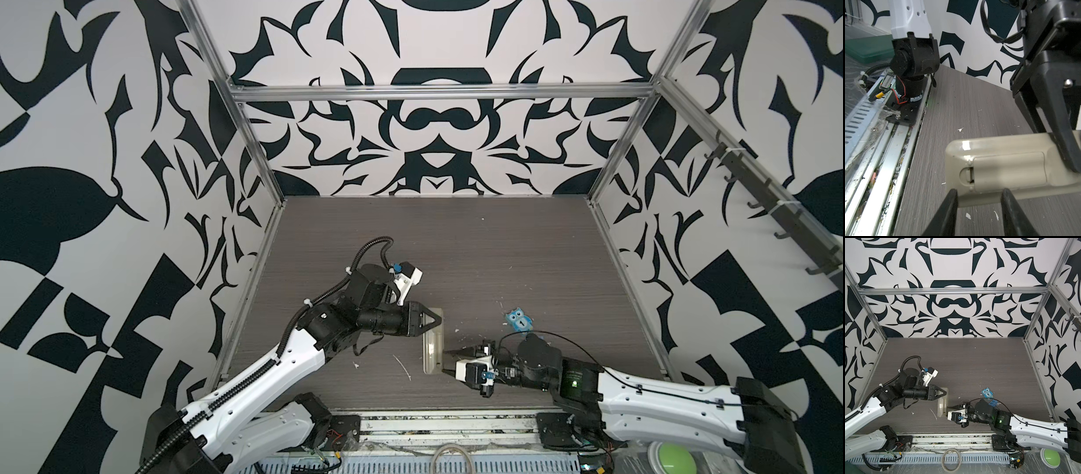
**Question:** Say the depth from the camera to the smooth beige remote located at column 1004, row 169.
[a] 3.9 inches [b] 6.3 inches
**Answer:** [a] 3.9 inches

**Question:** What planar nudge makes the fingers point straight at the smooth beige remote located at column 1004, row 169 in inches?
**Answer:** right by 0.7 inches, then up by 0.5 inches

